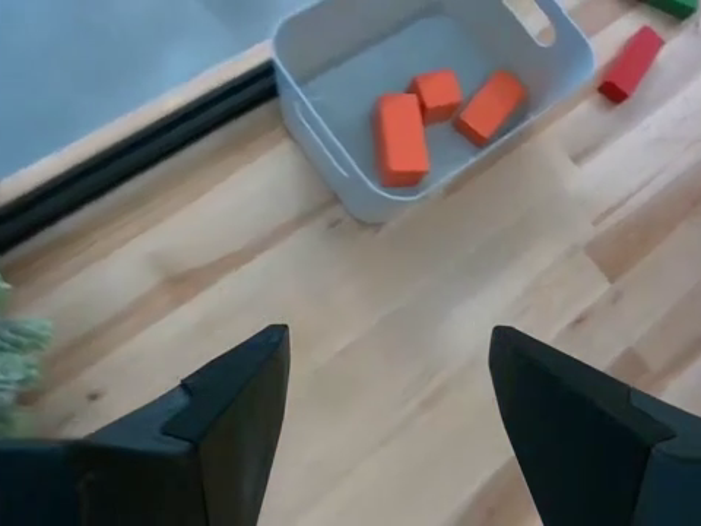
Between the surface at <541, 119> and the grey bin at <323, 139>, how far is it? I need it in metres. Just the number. 0.205
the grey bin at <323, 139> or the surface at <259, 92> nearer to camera grey bin at <323, 139>
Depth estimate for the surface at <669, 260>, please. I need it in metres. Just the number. 0.385
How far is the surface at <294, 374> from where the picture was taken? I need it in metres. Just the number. 0.319
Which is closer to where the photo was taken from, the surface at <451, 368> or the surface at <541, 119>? surface at <451, 368>
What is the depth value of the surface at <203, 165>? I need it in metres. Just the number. 0.339
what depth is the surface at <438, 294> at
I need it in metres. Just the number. 0.347
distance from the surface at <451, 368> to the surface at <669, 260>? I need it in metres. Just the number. 0.212
